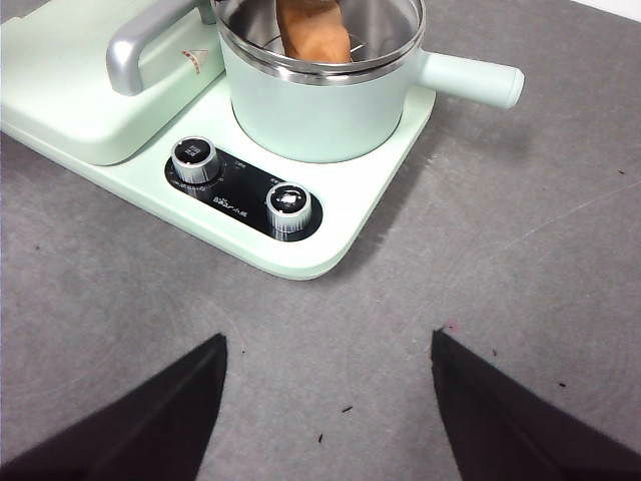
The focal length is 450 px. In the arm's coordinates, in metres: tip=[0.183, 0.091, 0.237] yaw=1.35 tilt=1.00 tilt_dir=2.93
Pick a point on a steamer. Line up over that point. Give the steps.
Steamer: pixel (321, 105)
Going straight down, the gripper lands at: (327, 476)
Gap right in the picture ≈ -0.007 m
Gap up in the picture ≈ 0.216 m
Picture right, in the arm's axes = (cos(yaw), sin(yaw)) = (cos(1.35), sin(1.35)) = (0.219, 0.976)
Picture up, in the arm's axes = (-sin(yaw), cos(yaw)) = (-0.976, 0.219)
Move = gap right * picture right + gap up * picture up = -0.007 * (0.219, 0.976) + 0.216 * (-0.976, 0.219) = (-0.212, 0.040) m
Target = tip + move = (0.183, 0.091) + (-0.212, 0.040) = (-0.029, 0.131) m
Distance to move = sqrt((-0.212)^2 + 0.040^2) = 0.216 m
Lined up to begin with (within 0.02 m)? 0.216 >= 0.02, so no
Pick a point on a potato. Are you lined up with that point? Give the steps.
Potato: pixel (311, 31)
Going straight down, the gripper lands at: (327, 476)
Gap right in the picture ≈ -0.016 m
Gap up in the picture ≈ 0.271 m
Picture right, in the arm's axes = (cos(yaw), sin(yaw)) = (cos(1.35), sin(1.35)) = (0.219, 0.976)
Picture up, in the arm's axes = (-sin(yaw), cos(yaw)) = (-0.976, 0.219)
Move = gap right * picture right + gap up * picture up = -0.016 * (0.219, 0.976) + 0.271 * (-0.976, 0.219) = (-0.268, 0.044) m
Target = tip + move = (0.183, 0.091) + (-0.268, 0.044) = (-0.085, 0.135) m
Distance to move = sqrt((-0.268)^2 + 0.044^2) = 0.272 m
Lined up (within 0.02 m)? 0.272 >= 0.02, so no
